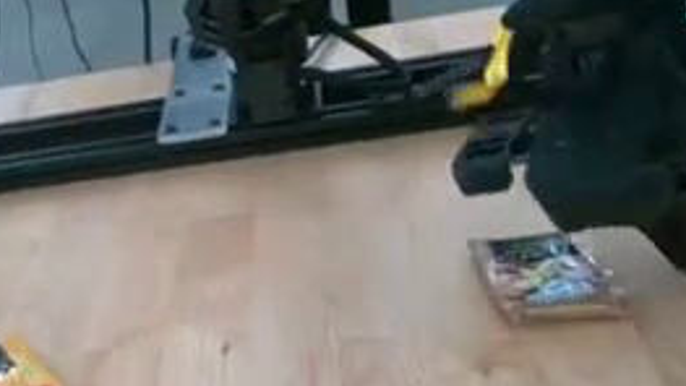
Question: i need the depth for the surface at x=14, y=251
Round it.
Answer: 53cm from the camera.

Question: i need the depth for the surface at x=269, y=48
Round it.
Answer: 57cm from the camera.

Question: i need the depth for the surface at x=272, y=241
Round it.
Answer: 51cm from the camera.

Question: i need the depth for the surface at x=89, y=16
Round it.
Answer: 307cm from the camera.

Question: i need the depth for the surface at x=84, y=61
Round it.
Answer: 278cm from the camera.

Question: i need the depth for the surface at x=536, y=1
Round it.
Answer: 37cm from the camera.

